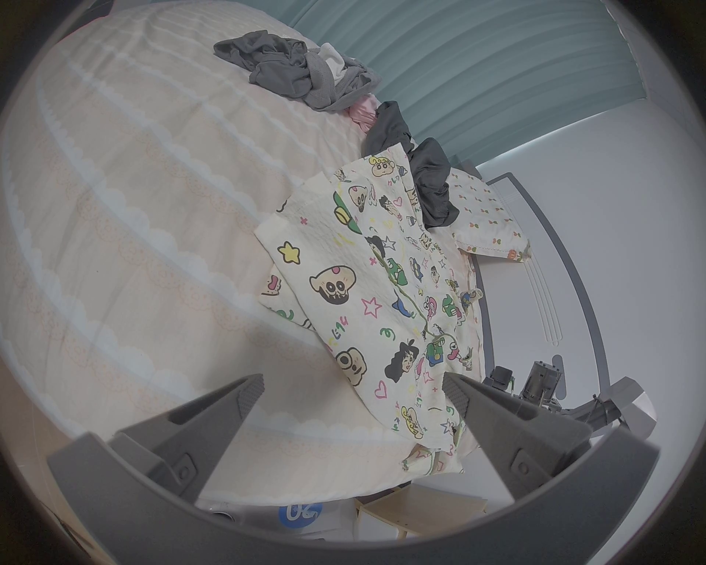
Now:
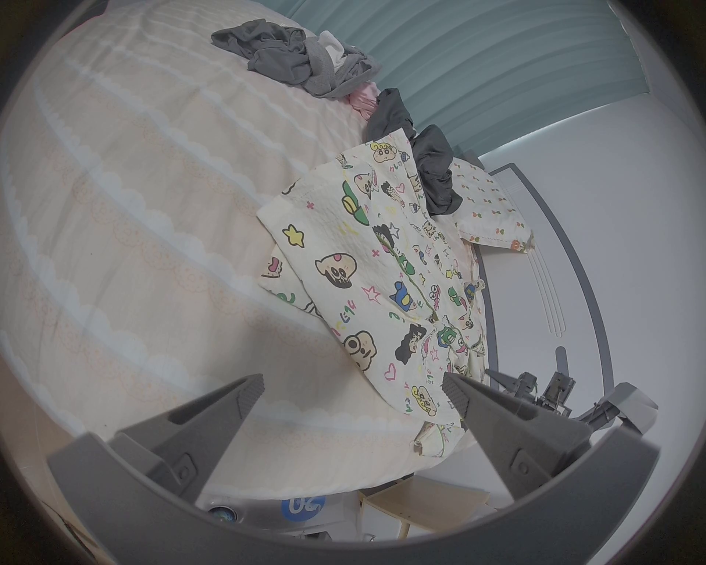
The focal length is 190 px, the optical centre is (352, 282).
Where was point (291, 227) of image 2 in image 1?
[287, 244]
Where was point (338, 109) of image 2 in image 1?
[337, 123]
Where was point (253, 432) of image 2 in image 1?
[254, 441]
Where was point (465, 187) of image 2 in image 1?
[462, 197]
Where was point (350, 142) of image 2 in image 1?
[349, 156]
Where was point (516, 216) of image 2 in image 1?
[513, 226]
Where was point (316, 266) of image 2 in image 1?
[310, 283]
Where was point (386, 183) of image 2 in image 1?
[384, 197]
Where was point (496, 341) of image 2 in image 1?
[493, 350]
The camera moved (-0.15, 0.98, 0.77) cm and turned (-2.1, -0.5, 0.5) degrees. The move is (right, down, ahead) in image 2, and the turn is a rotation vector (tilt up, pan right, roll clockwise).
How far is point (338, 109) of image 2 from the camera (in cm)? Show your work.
Same point in image 1: (337, 123)
Lens distortion: too large to triangulate
Depth by eye ≈ 32.7 cm
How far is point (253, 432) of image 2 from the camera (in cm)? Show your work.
Same point in image 1: (254, 441)
Lens distortion: too large to triangulate
Depth by eye ≈ 10.4 cm
